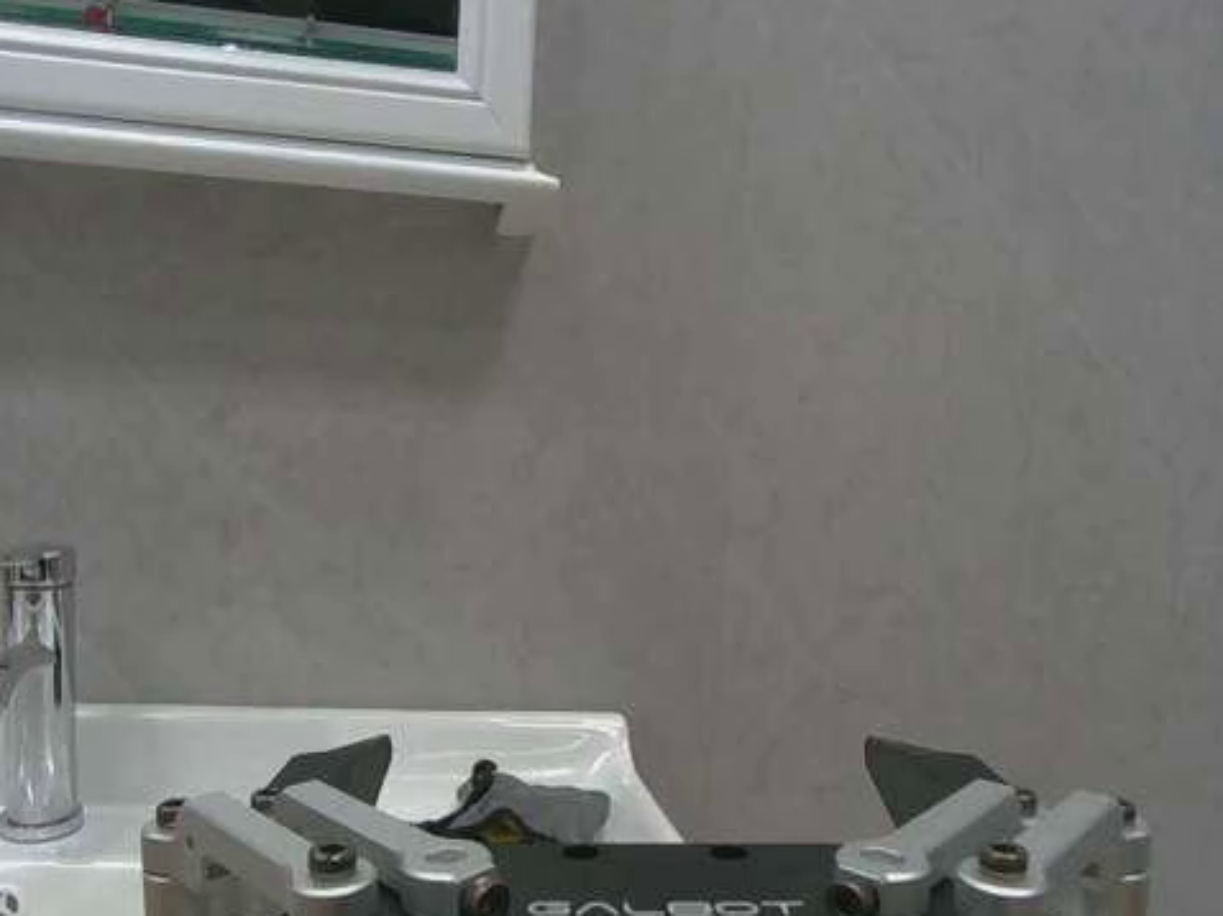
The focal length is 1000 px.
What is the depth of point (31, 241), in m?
0.688
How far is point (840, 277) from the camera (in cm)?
78.8
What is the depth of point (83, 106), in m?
0.588
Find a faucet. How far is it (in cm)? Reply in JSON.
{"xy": [34, 807], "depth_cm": 63.7}
